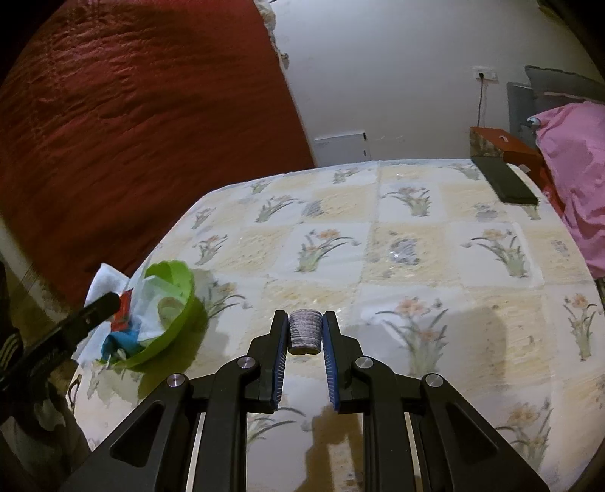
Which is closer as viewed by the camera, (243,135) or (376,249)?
(376,249)

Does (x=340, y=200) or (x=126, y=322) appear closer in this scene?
(x=126, y=322)

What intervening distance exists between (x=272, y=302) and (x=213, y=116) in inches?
37.08

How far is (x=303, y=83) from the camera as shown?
135.1cm

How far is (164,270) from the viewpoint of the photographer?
0.990 ft

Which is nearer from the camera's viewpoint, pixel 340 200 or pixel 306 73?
pixel 340 200

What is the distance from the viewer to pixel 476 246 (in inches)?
8.15

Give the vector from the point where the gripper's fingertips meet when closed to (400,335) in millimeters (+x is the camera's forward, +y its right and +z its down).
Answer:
(47, 81, 29)

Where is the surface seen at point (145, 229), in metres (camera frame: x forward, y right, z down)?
(0.612, -0.499, -0.085)

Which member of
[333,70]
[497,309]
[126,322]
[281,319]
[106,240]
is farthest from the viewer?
[333,70]

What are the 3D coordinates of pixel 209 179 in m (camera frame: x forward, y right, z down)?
(0.845, -0.376, -0.310)

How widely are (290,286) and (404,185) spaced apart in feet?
0.775

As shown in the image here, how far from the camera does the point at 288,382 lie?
0.177 meters

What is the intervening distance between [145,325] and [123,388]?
113mm

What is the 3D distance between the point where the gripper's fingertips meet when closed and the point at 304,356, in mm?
80

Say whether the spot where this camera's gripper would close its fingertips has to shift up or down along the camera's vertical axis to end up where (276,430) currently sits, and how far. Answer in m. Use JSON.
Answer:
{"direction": "down", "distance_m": 0.101}

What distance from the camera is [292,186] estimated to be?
433mm

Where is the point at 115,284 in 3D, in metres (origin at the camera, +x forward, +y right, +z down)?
(0.165, -0.176, 0.026)

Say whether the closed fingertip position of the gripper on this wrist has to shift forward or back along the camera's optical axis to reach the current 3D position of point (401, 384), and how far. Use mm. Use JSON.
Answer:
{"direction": "back", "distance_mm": 63}

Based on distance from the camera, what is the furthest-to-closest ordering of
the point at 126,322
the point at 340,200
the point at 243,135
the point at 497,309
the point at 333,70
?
the point at 333,70 → the point at 243,135 → the point at 340,200 → the point at 126,322 → the point at 497,309

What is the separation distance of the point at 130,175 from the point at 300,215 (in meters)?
0.597

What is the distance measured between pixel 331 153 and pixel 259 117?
2.390 ft

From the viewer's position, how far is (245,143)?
40.46 inches

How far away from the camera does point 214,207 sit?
1.621 ft

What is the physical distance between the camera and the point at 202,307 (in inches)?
10.76

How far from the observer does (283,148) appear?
1339mm

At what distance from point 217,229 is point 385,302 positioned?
325mm
